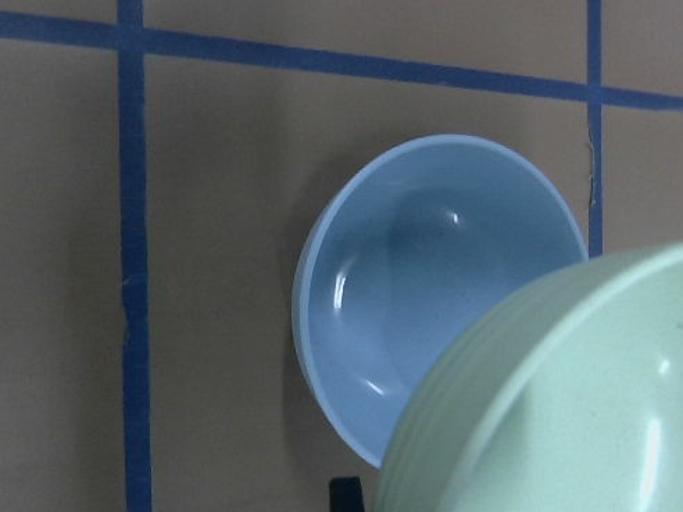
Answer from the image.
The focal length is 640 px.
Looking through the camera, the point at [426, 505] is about 111 mm away.
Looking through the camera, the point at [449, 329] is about 304 mm away.
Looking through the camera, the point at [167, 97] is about 263 mm away.
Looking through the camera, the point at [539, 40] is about 341 mm away.
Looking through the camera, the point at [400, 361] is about 296 mm away.
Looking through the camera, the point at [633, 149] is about 369 mm away.
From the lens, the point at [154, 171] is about 260 mm away.
